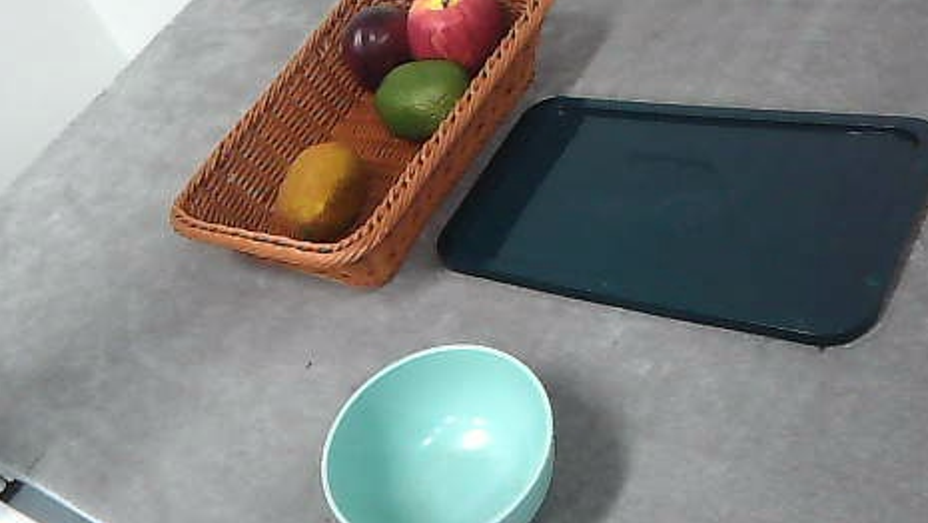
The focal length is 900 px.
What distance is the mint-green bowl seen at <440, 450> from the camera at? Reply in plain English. Roughly 0.498 m.
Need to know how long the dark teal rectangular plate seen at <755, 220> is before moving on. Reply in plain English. Roughly 0.269 m at its longest.
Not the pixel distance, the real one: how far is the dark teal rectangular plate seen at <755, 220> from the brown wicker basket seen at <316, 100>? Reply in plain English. It comes to 0.353 m.
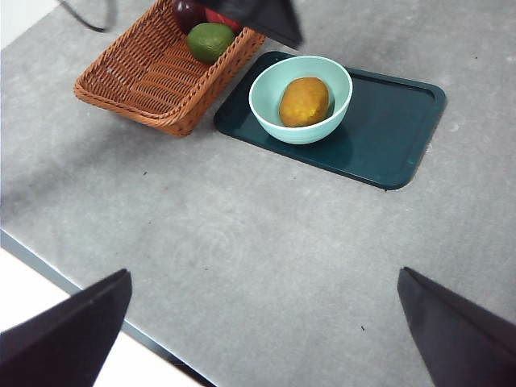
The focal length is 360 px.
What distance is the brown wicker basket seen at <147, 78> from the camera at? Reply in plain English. Roughly 0.560 m.
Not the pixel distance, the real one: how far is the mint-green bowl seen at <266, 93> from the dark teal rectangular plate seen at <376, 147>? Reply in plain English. It comes to 0.149 m.
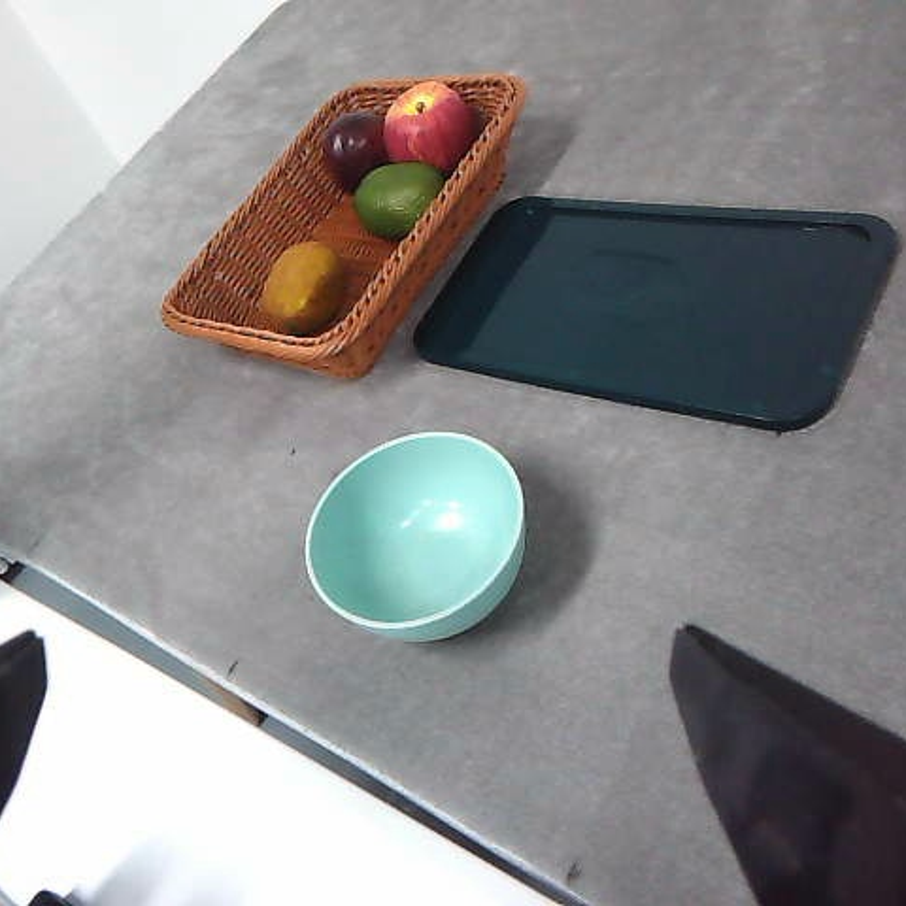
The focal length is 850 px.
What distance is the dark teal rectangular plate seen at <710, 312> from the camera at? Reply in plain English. Roughly 0.513 m.
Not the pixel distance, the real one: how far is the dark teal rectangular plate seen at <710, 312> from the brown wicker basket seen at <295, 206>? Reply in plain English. It comes to 0.350 m.
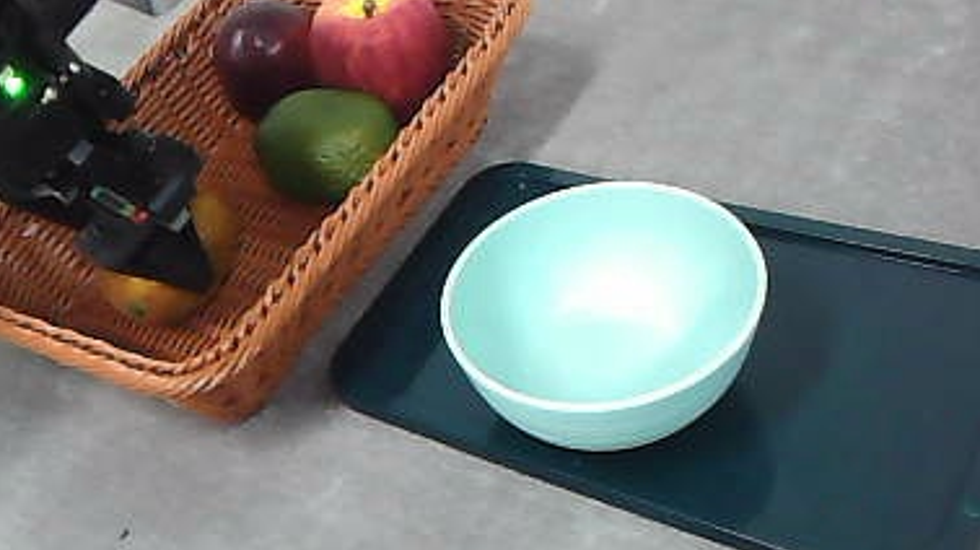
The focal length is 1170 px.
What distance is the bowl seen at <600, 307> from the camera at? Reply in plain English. Roughly 0.491 m.
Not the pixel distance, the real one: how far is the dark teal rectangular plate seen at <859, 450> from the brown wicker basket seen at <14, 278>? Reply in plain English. It comes to 0.390 m.
